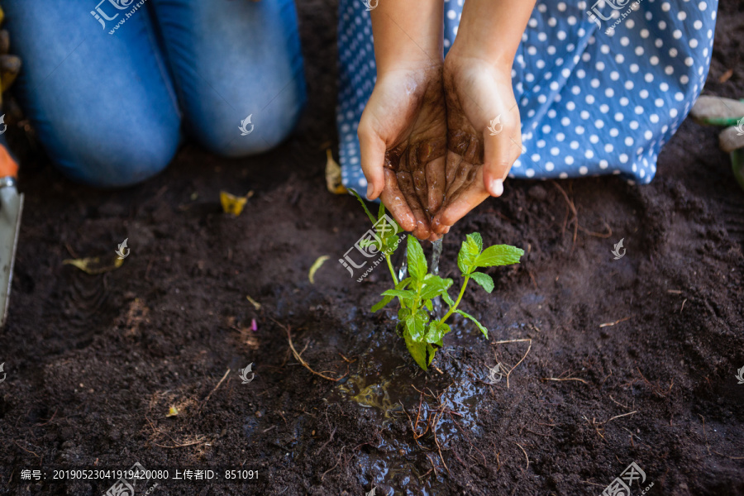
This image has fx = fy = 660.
- Width across the green seedling, please. In meters, please. Just the number.
= 0.160
- 0.05 metres wide hole, the dried leaf on soil located at (x=96, y=264) pass or not
(yes/no)
= Yes
- closer one? the green seedling / the dried leaf on soil located at (x=96, y=264)
= green seedling
- What's the biggest dimension of the small root on soil located at (x=300, y=354)? In meters, please. Just the number.
= 0.086
- In this picture, how far from the camera is the small root on soil located at (x=300, y=354)? In meters, please. Just the number.
= 0.615
